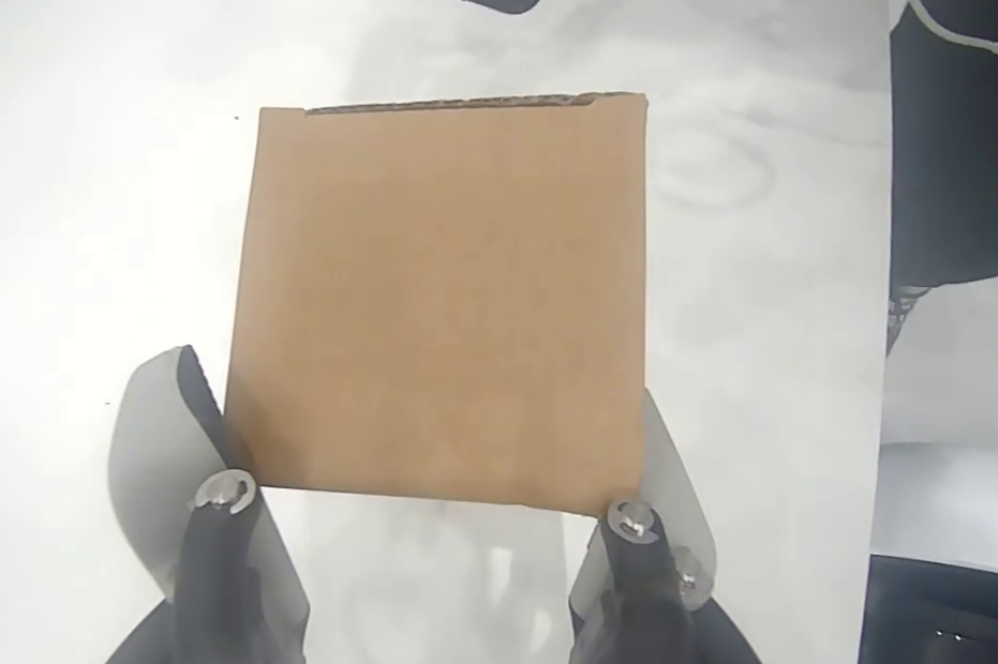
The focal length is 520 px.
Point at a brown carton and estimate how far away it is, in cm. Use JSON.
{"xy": [441, 308], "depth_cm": 10.6}
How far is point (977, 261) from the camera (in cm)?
57.2
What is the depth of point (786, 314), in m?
0.222
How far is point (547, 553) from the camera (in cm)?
20.4
